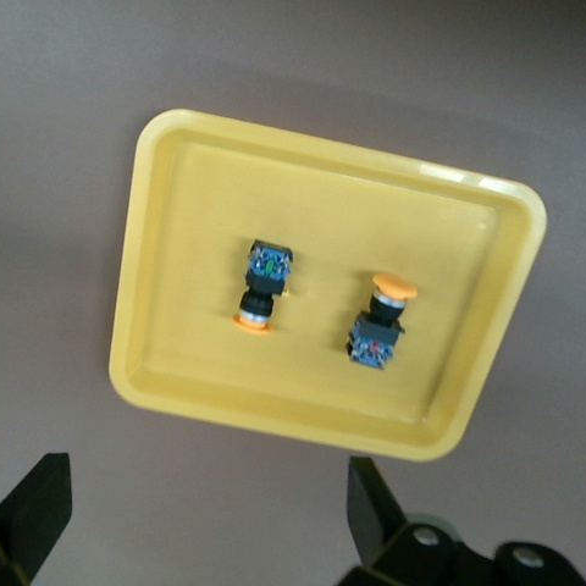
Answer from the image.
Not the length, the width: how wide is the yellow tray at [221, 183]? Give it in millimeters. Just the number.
334
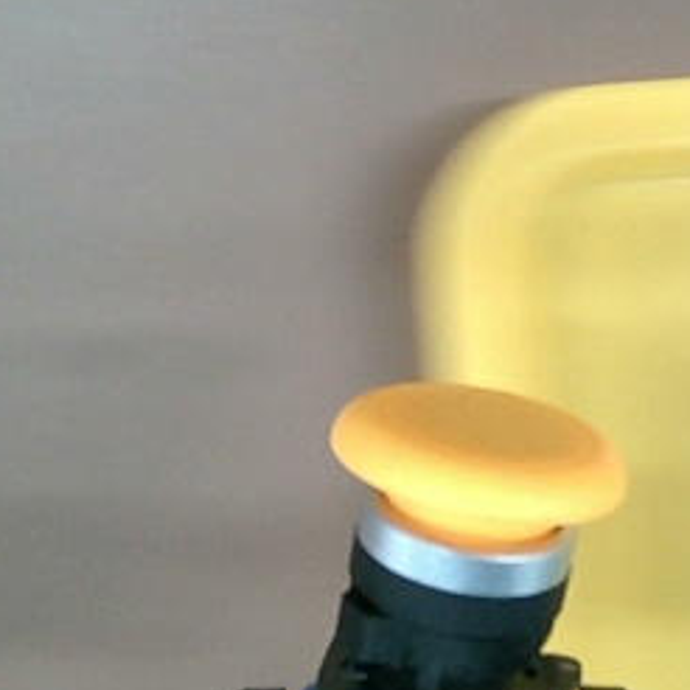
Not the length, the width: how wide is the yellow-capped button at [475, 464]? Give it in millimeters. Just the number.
37
